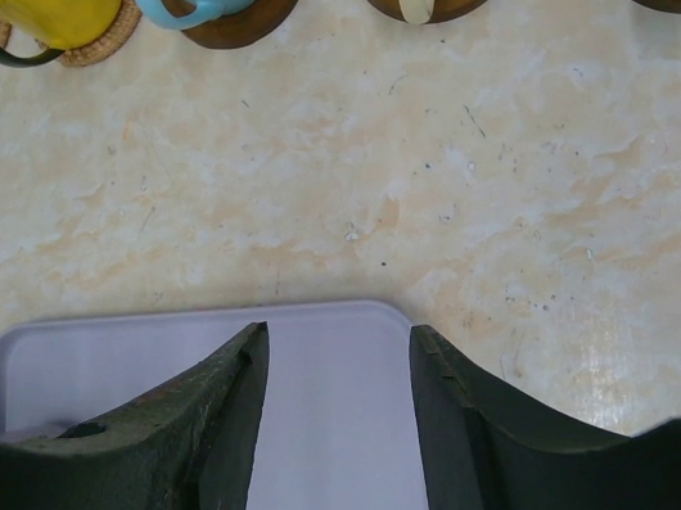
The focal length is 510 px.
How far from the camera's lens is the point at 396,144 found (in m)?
0.316

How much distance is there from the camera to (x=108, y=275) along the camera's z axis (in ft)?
1.156

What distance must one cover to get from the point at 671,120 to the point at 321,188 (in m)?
0.207

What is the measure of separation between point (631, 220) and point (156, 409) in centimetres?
27.8

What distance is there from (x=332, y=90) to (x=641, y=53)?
0.186 meters

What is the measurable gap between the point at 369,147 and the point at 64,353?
0.252 m

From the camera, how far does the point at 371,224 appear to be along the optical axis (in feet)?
1.027

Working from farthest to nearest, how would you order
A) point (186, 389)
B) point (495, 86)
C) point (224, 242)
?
point (224, 242) → point (495, 86) → point (186, 389)

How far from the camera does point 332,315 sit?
1.016ft

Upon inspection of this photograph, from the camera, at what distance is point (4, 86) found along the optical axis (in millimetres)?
395

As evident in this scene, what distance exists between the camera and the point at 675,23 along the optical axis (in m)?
0.287

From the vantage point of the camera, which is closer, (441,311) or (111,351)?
(441,311)

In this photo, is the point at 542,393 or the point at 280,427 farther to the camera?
the point at 280,427

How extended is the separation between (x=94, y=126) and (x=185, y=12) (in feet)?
0.346

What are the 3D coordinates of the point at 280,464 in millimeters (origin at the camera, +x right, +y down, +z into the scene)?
(-36, 128, 305)

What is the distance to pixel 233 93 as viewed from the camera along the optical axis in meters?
0.348

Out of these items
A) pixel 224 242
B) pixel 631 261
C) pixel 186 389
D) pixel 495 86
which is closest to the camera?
pixel 186 389

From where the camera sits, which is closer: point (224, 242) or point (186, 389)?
point (186, 389)

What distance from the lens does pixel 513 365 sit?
0.282 metres

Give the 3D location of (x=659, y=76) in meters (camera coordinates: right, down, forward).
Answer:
(0.184, -0.103, 0.285)

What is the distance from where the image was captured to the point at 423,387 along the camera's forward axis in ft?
0.401

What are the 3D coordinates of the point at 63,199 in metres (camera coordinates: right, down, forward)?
(-0.201, -0.040, 0.369)

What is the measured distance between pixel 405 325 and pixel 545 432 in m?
0.225
